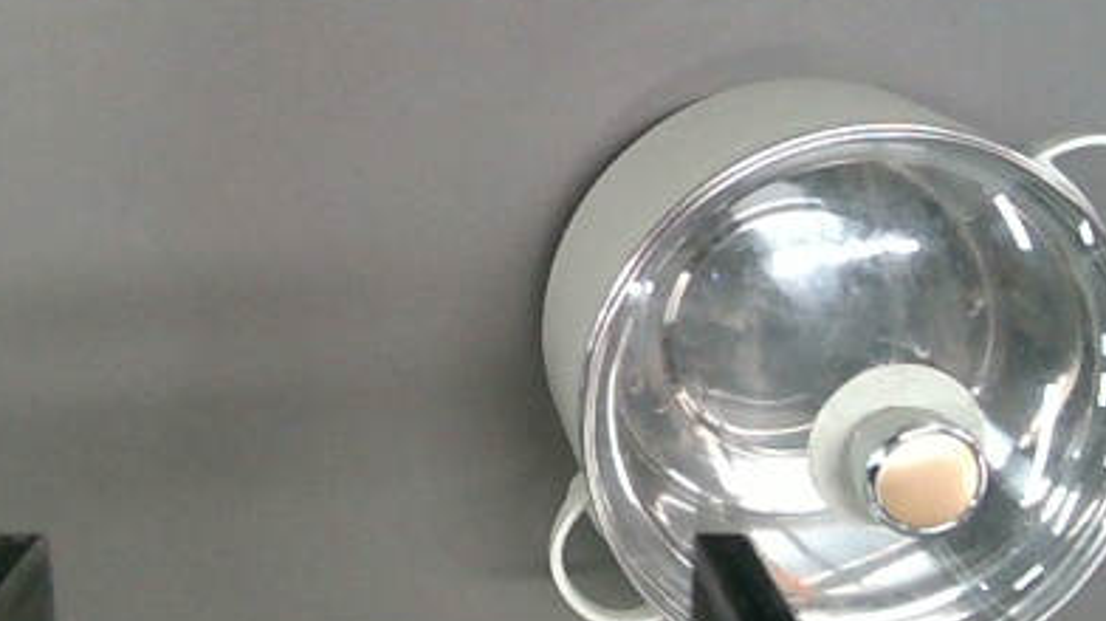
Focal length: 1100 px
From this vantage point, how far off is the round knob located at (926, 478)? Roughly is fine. 39 cm
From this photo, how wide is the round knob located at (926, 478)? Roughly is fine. 4 cm
